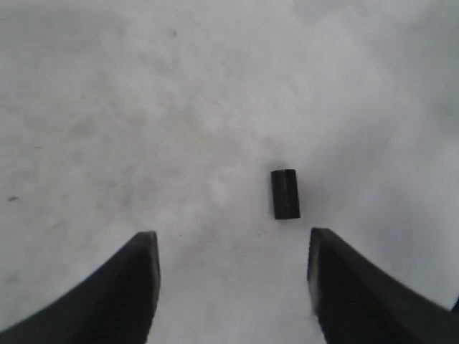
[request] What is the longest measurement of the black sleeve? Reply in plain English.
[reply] The longest visible dimension of the black sleeve is 3.6 centimetres.
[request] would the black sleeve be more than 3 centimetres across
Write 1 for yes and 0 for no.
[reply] 0
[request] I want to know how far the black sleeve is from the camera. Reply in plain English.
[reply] The black sleeve is at a depth of 25.5 centimetres.
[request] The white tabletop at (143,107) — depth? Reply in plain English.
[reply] The camera sees the white tabletop at a depth of 25.3 centimetres.
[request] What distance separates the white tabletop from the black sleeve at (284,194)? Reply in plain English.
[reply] distance from the white tabletop to the black sleeve is roughly 11.8 centimetres
